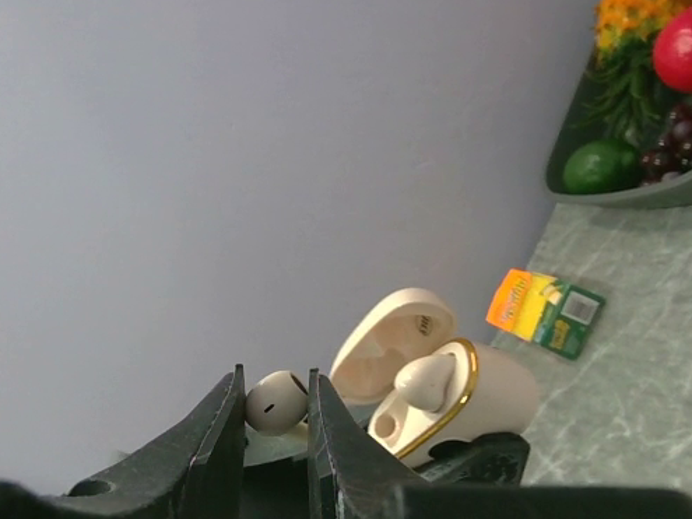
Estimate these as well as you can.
the lid observed depth - 159 mm
the earbud at (421,382) grasp width - 13 mm
distance between the small cream charging case at (492,390) and the lid at (413,321) - 30 mm
the small cream charging case range from camera - 142 mm
